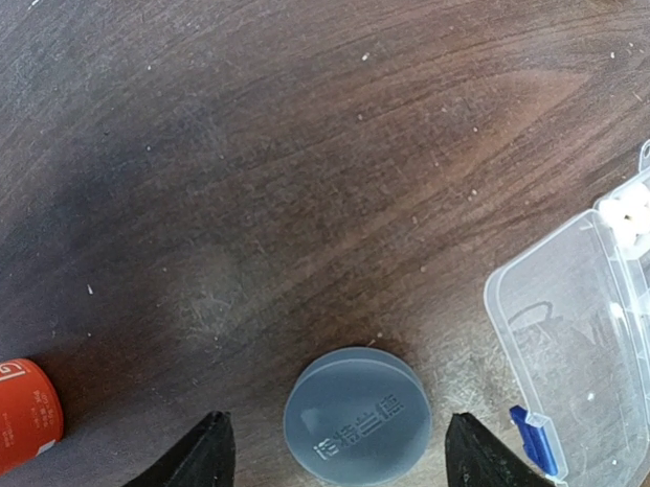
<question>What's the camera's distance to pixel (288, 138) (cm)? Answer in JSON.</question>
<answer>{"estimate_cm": 13.3}</answer>
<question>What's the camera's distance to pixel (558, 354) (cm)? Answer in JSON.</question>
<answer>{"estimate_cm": 11.6}</answer>
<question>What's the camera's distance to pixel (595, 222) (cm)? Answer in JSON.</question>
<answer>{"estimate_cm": 11.3}</answer>
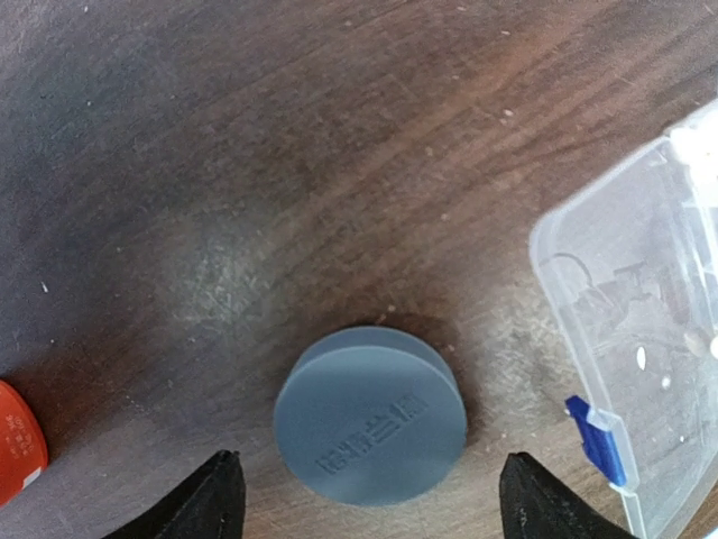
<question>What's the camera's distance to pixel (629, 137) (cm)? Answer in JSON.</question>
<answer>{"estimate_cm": 9.3}</answer>
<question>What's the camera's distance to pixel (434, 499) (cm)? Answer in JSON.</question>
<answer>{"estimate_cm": 11.5}</answer>
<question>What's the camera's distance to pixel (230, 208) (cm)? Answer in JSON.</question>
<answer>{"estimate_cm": 10.2}</answer>
